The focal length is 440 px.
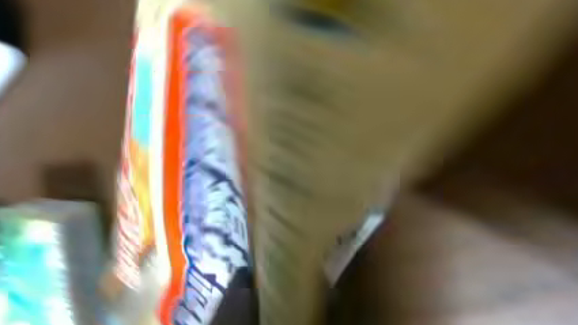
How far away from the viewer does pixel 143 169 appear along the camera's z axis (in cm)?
13.6

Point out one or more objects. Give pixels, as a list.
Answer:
- bag (242,101)

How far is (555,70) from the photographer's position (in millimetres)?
98

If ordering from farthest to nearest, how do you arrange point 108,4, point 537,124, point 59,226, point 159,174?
point 59,226
point 108,4
point 159,174
point 537,124

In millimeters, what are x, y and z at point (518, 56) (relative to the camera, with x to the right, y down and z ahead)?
(51, -24, 100)

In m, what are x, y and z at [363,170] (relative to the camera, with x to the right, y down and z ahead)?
(0.019, 0.002, 0.117)

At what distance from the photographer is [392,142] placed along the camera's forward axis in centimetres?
11.6

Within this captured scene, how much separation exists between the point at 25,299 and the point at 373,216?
0.166m

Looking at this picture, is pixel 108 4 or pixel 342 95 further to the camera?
pixel 108 4

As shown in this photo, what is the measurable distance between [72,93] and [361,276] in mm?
141

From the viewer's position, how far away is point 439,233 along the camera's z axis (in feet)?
0.394

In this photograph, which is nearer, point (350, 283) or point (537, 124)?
point (537, 124)

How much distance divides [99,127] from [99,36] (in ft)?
0.122

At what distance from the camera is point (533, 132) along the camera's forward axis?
0.336 ft

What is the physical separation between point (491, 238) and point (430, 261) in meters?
0.017

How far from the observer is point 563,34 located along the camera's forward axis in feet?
0.313

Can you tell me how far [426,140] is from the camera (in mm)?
113

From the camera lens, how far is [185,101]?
12.4cm
